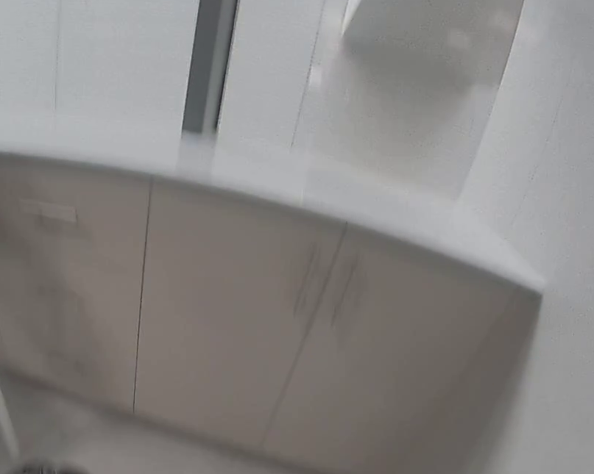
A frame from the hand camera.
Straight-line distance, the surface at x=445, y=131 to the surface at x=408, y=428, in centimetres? ~85.1cm
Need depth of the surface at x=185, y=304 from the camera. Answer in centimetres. Roughly 80.3cm from the viewpoint.
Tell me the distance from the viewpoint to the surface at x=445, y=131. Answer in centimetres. The depth is 119.4cm.
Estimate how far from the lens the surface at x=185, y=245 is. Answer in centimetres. 75.9cm.
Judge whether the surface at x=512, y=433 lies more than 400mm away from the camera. yep
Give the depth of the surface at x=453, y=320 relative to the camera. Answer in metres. Looks like 0.791m.
